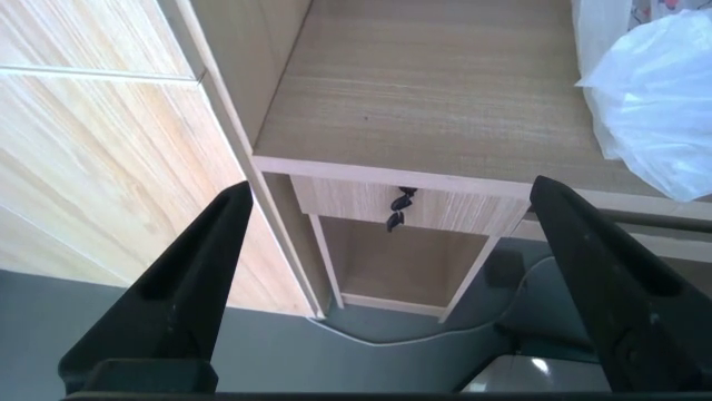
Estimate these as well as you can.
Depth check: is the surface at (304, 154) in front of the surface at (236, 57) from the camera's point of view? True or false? False.
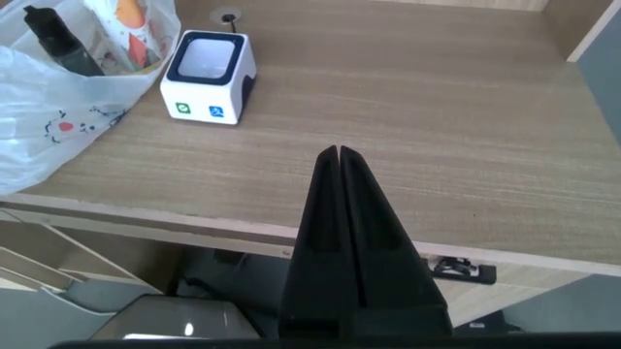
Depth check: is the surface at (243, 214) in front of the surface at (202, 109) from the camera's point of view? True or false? True.
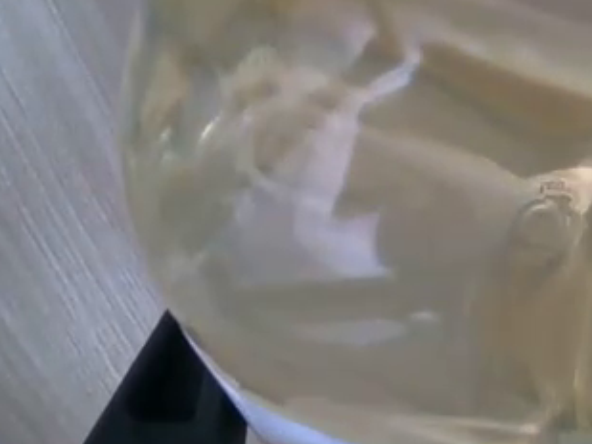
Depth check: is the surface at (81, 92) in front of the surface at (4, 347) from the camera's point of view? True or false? False.
